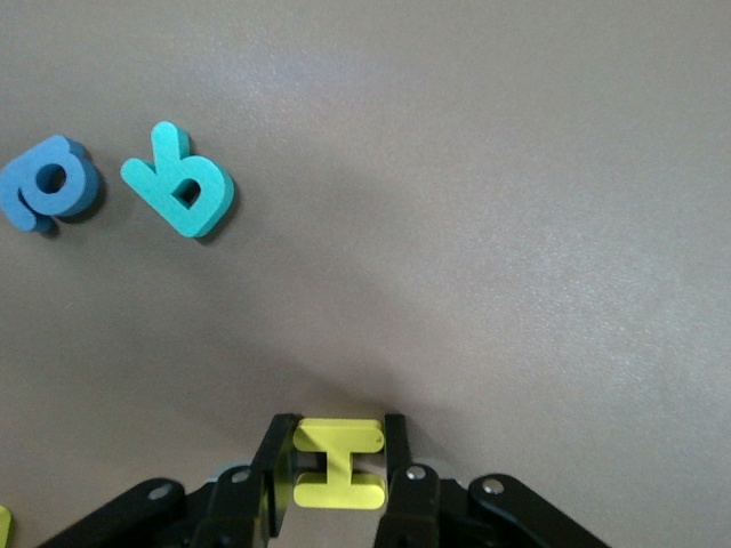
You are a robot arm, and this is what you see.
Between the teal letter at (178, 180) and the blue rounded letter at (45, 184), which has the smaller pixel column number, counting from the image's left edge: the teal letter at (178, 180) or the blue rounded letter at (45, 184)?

the blue rounded letter

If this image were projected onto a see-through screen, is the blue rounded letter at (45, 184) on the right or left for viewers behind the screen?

right

